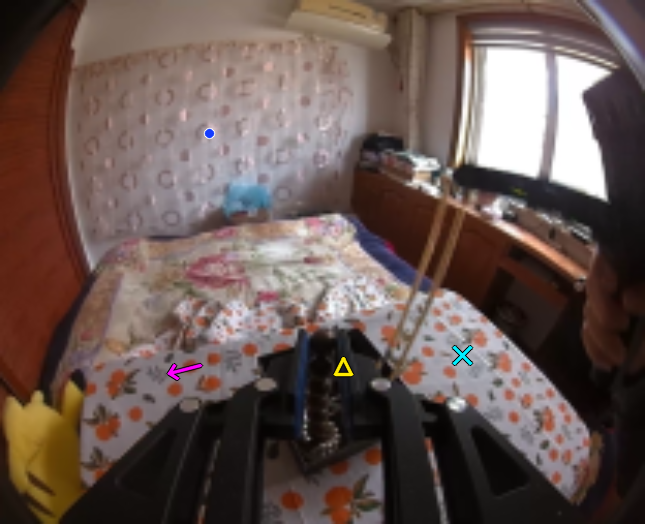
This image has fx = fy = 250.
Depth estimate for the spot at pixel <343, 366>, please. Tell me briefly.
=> The depth is 9.2 centimetres.
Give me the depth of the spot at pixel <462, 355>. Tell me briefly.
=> The depth is 33.4 centimetres.
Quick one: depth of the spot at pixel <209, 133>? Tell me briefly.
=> Estimated at 149.5 centimetres.
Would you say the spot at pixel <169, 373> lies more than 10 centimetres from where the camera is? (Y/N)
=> Y
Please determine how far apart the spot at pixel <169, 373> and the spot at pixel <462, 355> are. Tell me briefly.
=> I'd say 43.2 centimetres.
